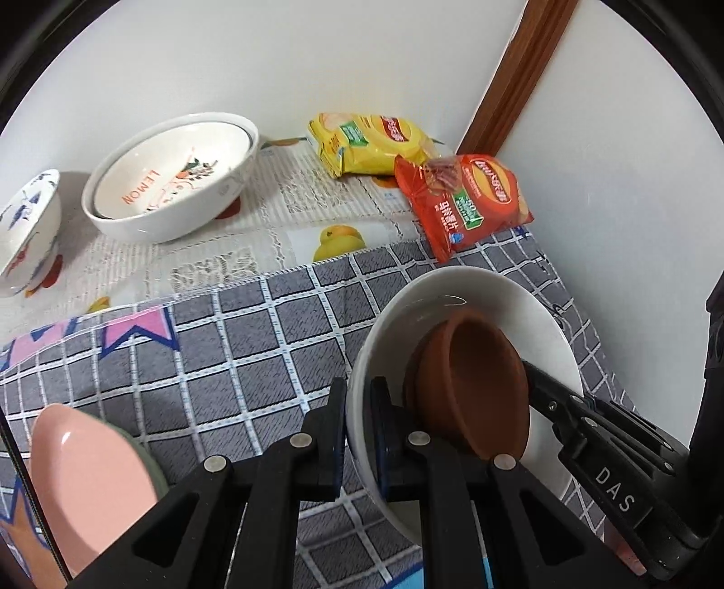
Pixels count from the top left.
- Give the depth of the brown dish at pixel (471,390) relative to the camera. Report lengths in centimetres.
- 11.7 centimetres
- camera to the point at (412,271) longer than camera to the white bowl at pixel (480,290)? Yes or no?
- yes
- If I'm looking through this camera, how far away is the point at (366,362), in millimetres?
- 90 millimetres
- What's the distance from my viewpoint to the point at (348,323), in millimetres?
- 225 millimetres
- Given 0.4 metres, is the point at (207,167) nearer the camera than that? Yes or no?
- yes
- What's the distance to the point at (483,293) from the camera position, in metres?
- 0.127 metres
